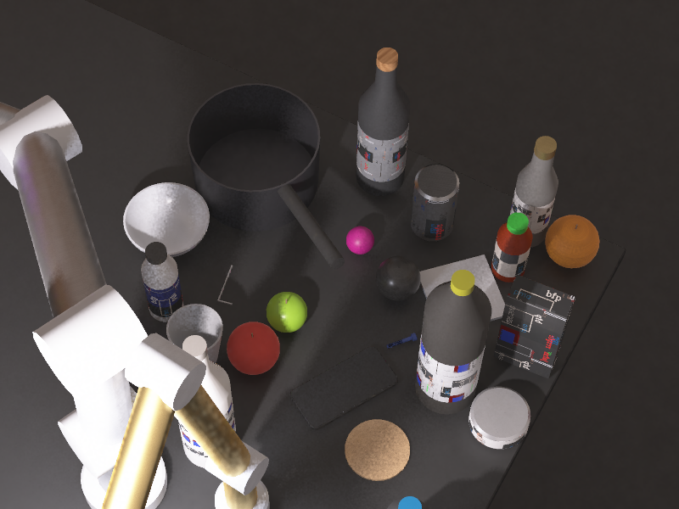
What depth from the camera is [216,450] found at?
1.73 metres

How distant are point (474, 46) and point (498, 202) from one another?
1.42 metres

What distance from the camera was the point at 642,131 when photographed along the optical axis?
3.50m

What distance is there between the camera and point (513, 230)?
210.9 centimetres

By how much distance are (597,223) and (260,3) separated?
102.3cm

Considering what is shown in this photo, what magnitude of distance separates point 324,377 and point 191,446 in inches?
9.07

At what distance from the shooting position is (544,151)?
6.743ft

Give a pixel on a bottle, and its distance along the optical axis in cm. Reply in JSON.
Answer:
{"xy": [512, 248], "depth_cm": 213.2}

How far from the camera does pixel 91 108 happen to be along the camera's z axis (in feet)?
7.78

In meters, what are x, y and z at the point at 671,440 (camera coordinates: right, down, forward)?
(0.701, 0.393, 3.094)

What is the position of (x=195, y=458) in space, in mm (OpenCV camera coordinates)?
(-199, 283, 2035)

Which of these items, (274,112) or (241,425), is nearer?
(241,425)

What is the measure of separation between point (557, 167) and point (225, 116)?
52.74 inches

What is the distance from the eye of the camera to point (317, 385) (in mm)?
2113

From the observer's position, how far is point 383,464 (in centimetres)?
205.6

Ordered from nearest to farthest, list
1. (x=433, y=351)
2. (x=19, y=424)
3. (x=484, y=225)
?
1. (x=433, y=351)
2. (x=19, y=424)
3. (x=484, y=225)

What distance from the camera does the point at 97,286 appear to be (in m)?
1.65

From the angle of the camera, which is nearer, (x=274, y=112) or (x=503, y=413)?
(x=503, y=413)
